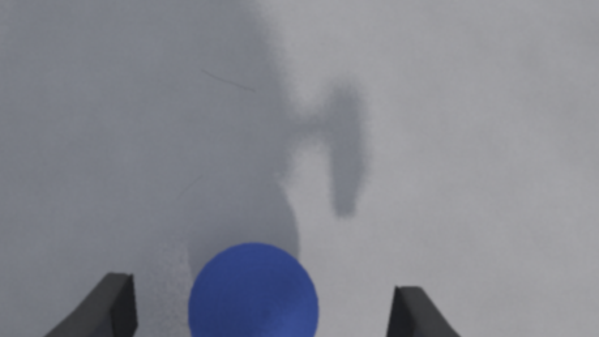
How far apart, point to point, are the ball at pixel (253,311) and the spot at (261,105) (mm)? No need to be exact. About 93 mm
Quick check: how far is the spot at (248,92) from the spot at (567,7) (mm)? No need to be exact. About 192 mm
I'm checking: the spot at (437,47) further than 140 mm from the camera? Yep
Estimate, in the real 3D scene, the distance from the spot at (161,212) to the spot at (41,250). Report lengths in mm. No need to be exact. About 44 mm
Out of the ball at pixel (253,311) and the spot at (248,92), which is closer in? The ball at pixel (253,311)
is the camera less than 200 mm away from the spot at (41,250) Yep
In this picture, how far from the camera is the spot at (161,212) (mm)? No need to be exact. About 148 mm
